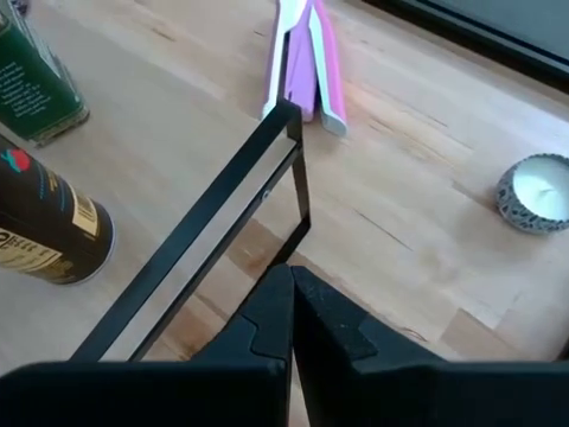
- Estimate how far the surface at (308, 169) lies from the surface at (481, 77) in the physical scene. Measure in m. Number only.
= 0.196
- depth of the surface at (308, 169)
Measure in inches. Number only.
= 14.7
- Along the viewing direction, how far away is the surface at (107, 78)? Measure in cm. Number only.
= 28.8
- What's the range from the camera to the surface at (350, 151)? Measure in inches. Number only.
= 14.8
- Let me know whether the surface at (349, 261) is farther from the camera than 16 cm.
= yes
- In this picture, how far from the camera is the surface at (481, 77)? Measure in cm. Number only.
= 39.4
